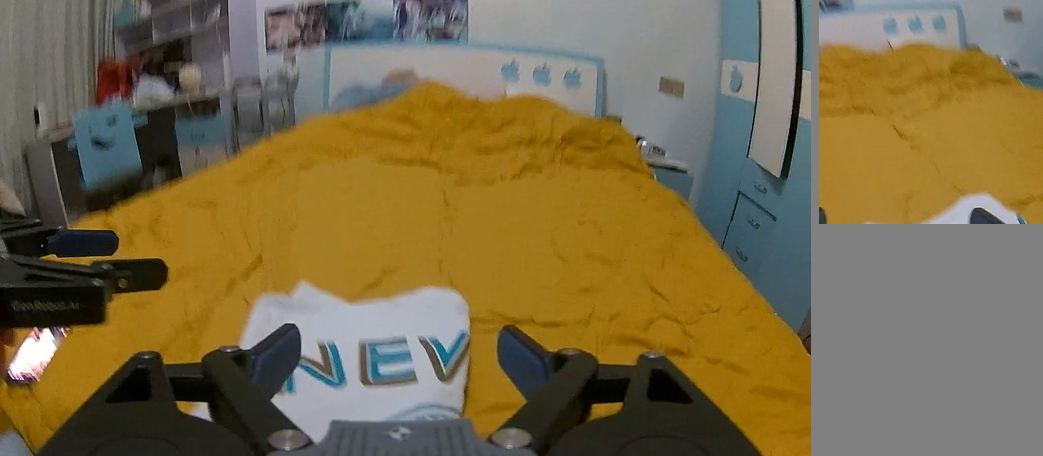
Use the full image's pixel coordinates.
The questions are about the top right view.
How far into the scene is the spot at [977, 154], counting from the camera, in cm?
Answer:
75.0 cm.
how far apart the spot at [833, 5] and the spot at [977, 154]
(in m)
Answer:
1.664 m.
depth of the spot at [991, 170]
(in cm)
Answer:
66.0 cm.
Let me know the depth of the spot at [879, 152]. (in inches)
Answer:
31.2 in.
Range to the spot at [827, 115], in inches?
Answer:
45.9 in.
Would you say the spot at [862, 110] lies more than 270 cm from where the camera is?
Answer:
No.
